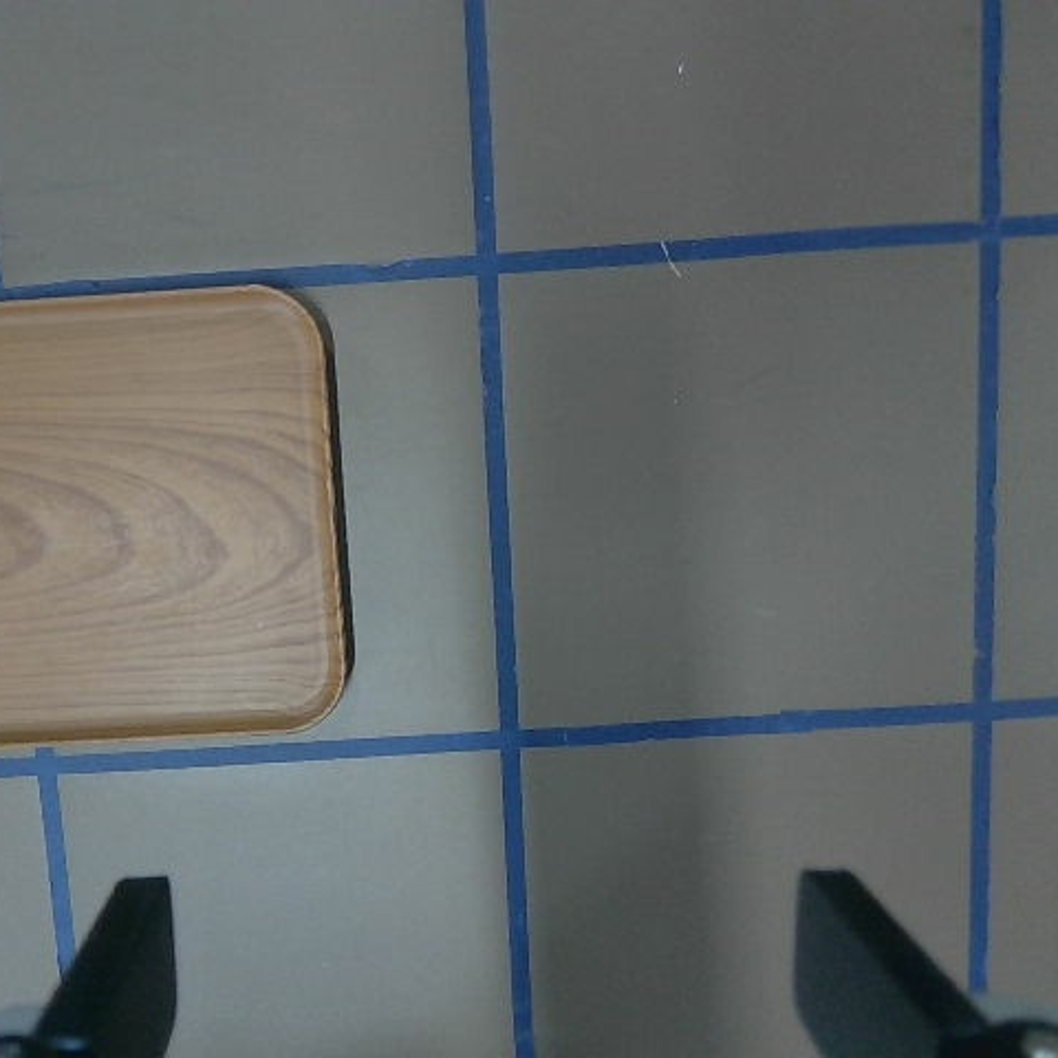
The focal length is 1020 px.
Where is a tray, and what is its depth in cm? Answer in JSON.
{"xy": [23, 519], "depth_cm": 51.1}
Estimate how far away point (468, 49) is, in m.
0.477
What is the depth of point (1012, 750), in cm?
52.0
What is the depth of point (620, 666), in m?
0.518
